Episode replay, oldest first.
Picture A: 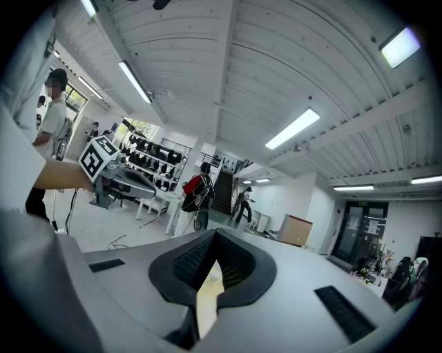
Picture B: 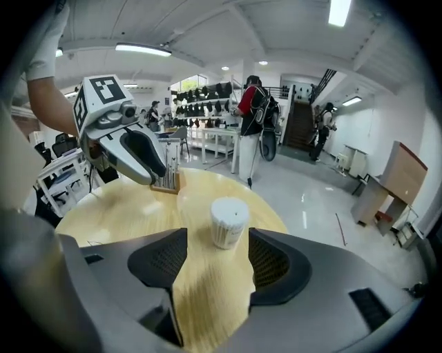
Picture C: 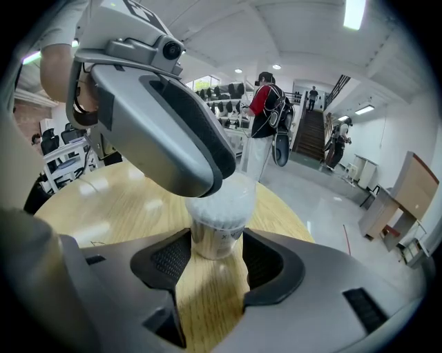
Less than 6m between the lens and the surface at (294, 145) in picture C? yes
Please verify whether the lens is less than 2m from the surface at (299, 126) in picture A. yes
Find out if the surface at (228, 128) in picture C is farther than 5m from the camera no
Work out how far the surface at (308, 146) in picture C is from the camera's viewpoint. I'd estimate 3.39m.
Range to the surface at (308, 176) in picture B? Looks like 2.10m.
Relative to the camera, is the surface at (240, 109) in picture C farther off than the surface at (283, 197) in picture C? yes
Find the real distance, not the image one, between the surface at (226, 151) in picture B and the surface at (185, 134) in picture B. Somewhere around 1.08m.
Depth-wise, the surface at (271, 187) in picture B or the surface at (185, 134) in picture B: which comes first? The surface at (271, 187) in picture B is nearer.
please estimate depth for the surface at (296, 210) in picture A The camera is 2.85m from the surface at (296, 210) in picture A.
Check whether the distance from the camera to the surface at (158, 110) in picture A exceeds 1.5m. yes
